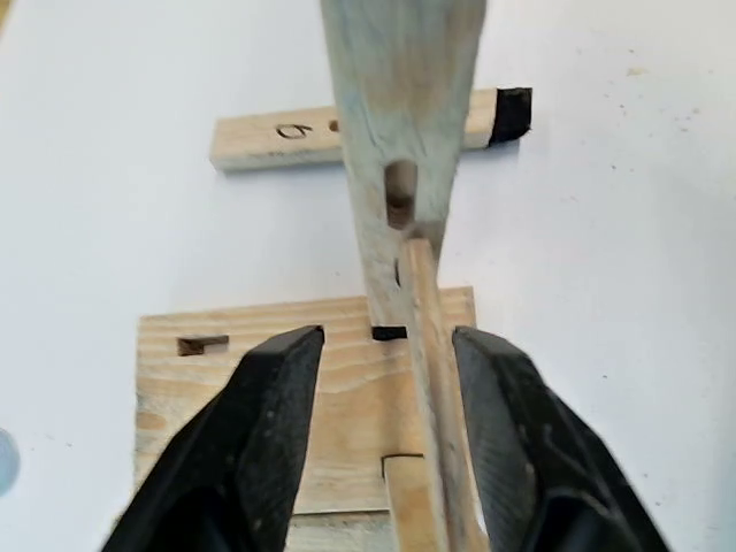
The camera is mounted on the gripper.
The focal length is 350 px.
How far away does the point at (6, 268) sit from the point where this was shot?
29.2 cm
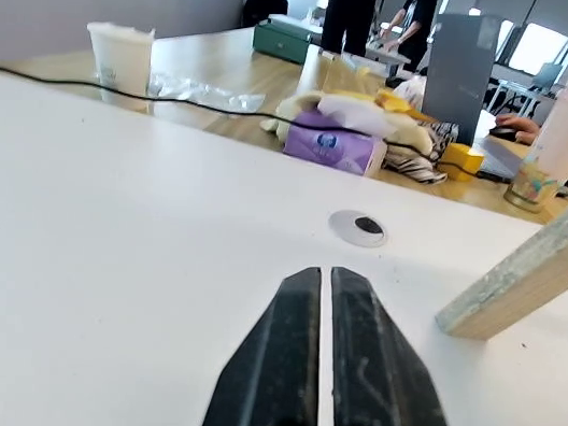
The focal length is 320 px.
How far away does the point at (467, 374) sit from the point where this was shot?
18.4 cm
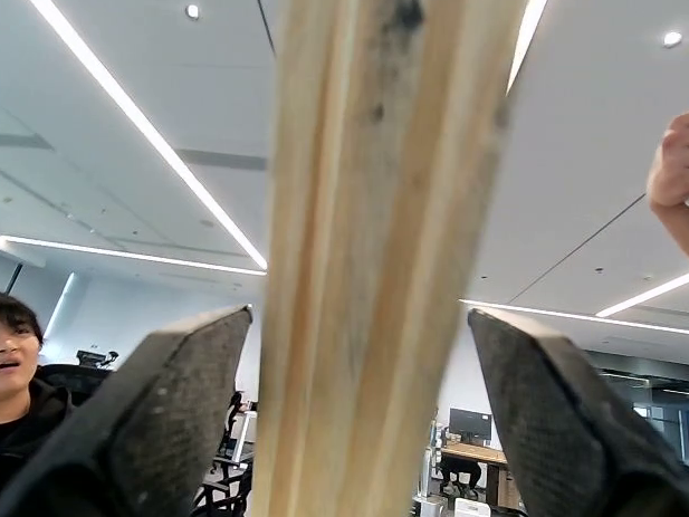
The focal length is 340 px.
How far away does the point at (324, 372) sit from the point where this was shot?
8.4 cm
